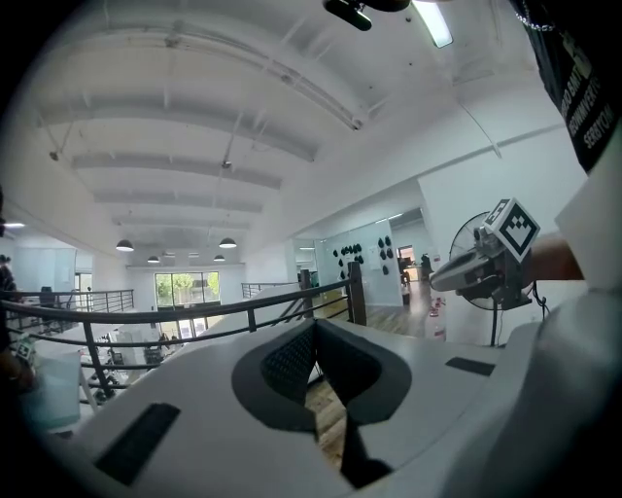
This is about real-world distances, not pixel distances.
[INFO] Euclidean distance pixel [359, 164] to pixel [267, 157]: 2.11 m
[INFO] distance camera to pixel [267, 157]: 3.00 m
[INFO] farther one between pixel [359, 164] and pixel [216, 230]: Pixel [216, 230]
[INFO] extra depth of pixel [289, 219] over pixel [287, 312]: 0.85 m
[INFO] pixel [216, 230] to pixel [303, 127] dist: 5.56 m
[INFO] pixel [303, 127] depth: 2.30 m
[INFO] depth of pixel [397, 282]: 3.52 m
